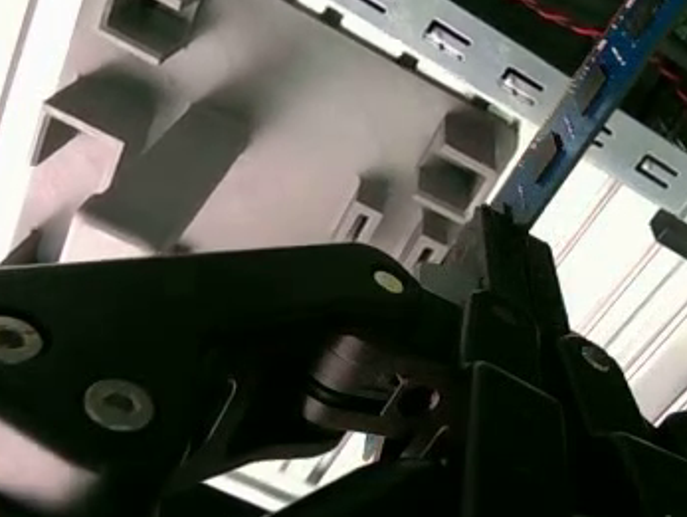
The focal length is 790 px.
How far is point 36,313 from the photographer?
0.08 m

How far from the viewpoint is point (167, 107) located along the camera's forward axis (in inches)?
15.57

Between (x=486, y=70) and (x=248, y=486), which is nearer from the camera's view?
(x=486, y=70)

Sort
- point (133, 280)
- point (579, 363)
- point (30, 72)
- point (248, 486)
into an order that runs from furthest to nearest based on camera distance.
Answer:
point (248, 486), point (30, 72), point (579, 363), point (133, 280)

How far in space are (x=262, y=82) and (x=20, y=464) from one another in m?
0.33

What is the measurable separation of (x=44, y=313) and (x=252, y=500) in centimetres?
46.6

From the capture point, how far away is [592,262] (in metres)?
0.41

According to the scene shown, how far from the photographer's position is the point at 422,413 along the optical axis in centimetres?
10.9

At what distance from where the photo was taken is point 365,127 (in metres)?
0.39

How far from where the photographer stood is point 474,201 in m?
0.36

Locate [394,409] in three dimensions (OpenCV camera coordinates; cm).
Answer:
(0.7, 2.1, 10.8)

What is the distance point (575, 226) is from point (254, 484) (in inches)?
10.66

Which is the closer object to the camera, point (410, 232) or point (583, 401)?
point (583, 401)

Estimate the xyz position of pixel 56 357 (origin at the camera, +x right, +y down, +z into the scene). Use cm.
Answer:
(-2.7, 1.0, 7.8)

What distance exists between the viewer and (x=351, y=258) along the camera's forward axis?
113mm

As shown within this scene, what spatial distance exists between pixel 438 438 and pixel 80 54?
342mm

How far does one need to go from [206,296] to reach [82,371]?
2.0cm

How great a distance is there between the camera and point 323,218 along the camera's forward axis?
0.41 meters

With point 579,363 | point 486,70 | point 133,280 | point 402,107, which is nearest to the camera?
point 133,280

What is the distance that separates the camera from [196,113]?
0.39 meters

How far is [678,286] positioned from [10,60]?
354 millimetres

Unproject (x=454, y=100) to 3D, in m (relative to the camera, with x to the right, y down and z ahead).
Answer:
(0.053, -0.075, 0.375)

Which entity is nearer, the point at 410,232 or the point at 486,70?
the point at 486,70
